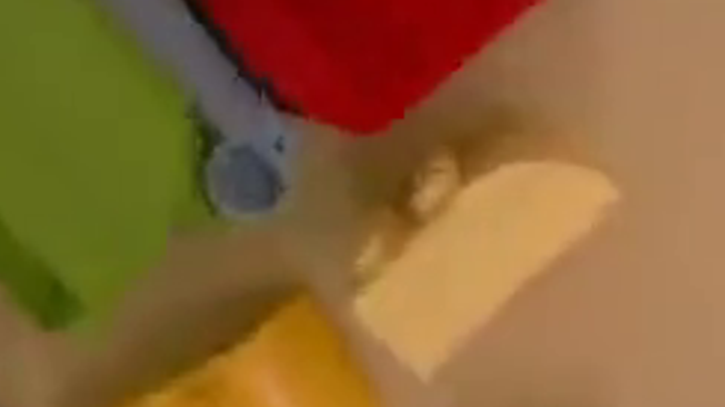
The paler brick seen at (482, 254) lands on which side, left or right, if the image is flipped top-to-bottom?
Right.
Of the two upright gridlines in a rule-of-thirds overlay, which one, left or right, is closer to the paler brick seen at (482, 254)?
Right.
